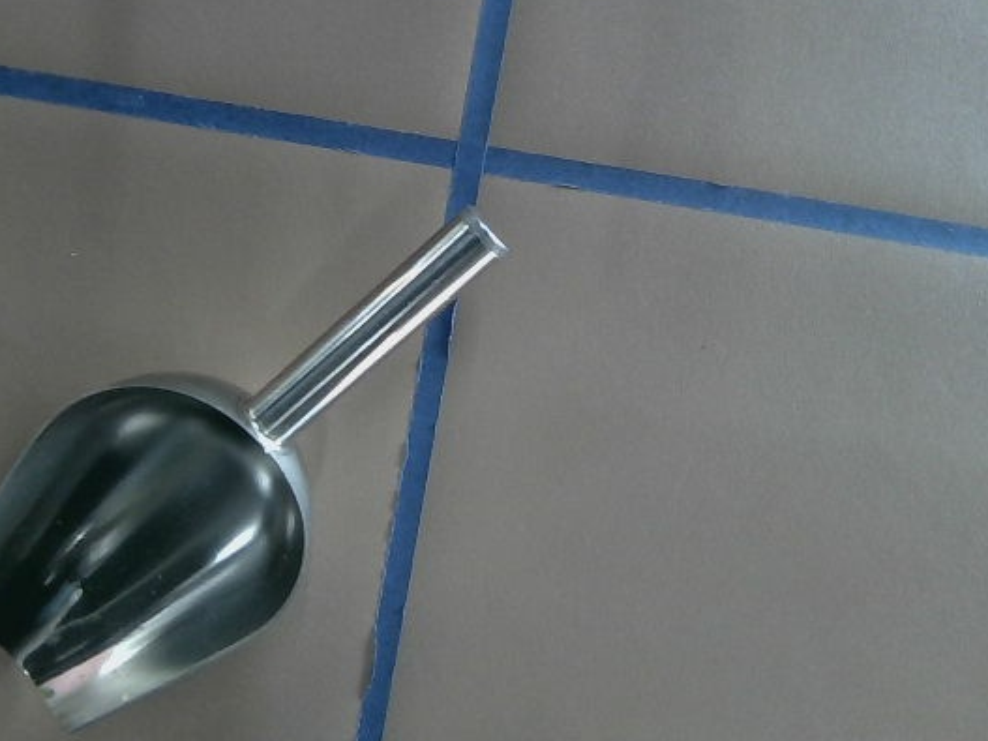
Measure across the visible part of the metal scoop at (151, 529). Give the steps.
Actual size ~ 19.6 cm
Edge pixels: (21, 670), (393, 269)
Size in pixels = sqrt((393 - 21)**2 + (670 - 269)**2) = 547 px
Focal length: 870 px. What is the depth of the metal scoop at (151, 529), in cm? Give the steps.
Distance = focal length * actual size / size in pixels = 870 * 19.6 / 547 = 31.2 cm
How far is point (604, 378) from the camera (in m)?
0.316
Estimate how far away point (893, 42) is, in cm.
30.2
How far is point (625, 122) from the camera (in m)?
0.305
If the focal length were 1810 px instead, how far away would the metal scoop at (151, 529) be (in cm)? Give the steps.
Distance = focal length * actual size / size in pixels = 1810 * 19.6 / 547 = 64.9 cm
